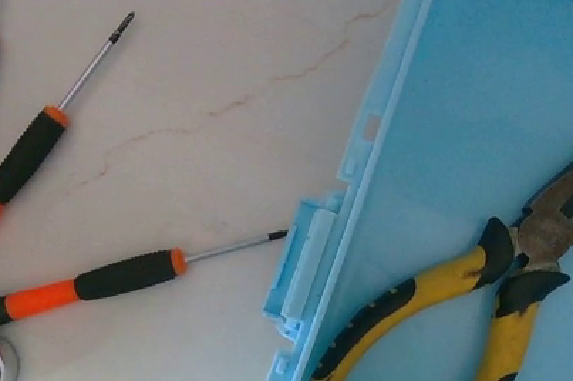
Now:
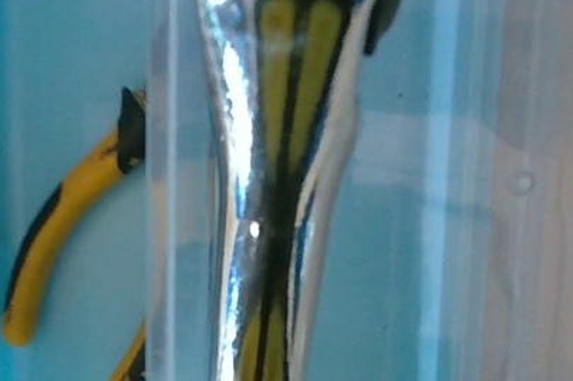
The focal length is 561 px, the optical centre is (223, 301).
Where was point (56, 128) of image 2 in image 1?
[409, 226]
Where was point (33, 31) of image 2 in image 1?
[417, 135]
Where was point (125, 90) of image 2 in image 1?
[494, 220]
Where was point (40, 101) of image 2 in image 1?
[402, 198]
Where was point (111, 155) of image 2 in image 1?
[475, 277]
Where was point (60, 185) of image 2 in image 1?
[412, 283]
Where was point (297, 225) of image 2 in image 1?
moved
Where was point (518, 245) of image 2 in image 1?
out of view
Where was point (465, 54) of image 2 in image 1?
out of view
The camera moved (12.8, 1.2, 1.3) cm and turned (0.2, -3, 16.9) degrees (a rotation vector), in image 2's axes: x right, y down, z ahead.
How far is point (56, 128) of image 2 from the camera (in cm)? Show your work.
In image 1: (409, 226)
Lens distortion: small
With the camera's turn undone = (409, 226) rotated by (-0.2, 3, -16.9) degrees = (411, 171)
Disparity in x = 411 - 56 = 355 px
Pixels from centre = 411 - 223 = 188 px
Depth = (focal length · move right - pixels from centre · move ahead) / disparity = (561 · 12.8 - 188 · 1.3) / 355 = (7180.8 - 244.4) / 355 = 6936.4 / 355 = 19.5 cm
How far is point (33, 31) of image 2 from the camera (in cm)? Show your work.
In image 1: (417, 135)
Lens distortion: small
With the camera's turn undone = (417, 135) rotated by (-0.2, 3, -16.9) degrees = (392, 80)
Disparity in x = 392 - 33 = 359 px
Pixels from centre = 392 - 223 = 169 px
Depth = (focal length · move right - pixels from centre · move ahead) / disparity = (561 · 12.8 - 169 · 1.3) / 359 = (7180.8 - 219.7) / 359 = 6961.1 / 359 = 19.4 cm
